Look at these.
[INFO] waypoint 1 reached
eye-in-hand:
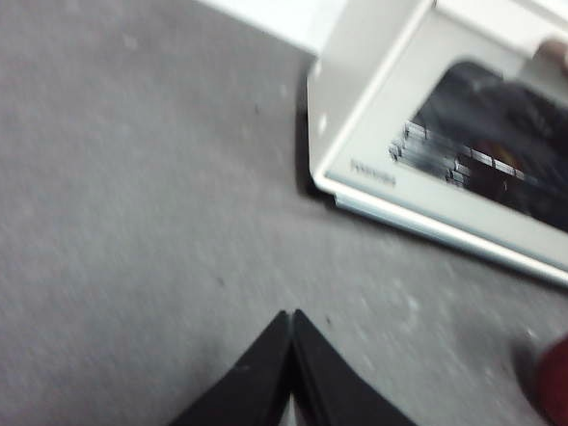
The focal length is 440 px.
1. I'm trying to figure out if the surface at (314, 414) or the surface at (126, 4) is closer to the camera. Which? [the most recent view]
The surface at (314, 414)
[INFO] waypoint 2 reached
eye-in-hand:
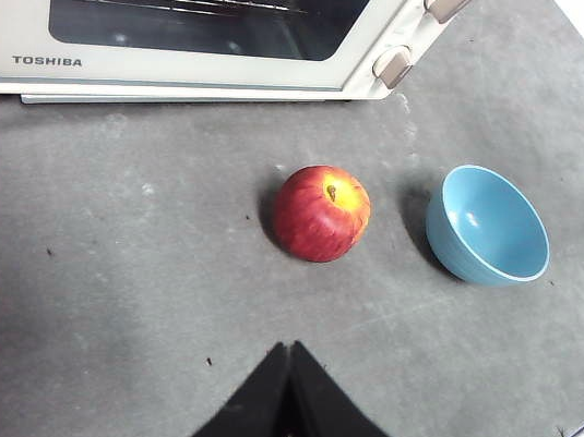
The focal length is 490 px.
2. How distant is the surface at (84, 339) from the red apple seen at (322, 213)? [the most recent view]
17.9 centimeters
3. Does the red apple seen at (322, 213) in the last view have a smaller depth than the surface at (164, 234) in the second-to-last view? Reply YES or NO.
NO
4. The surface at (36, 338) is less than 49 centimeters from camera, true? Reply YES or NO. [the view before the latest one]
YES
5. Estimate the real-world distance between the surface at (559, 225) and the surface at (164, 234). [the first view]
33.1 centimeters
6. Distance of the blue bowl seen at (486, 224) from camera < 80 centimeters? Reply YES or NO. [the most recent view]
YES
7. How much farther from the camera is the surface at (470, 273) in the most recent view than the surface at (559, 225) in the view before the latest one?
6.1 centimeters
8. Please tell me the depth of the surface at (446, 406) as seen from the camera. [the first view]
27.7 centimeters
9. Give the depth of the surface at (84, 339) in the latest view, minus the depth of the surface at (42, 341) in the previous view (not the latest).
9.9 centimeters
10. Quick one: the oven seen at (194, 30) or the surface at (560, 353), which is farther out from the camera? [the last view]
The surface at (560, 353)
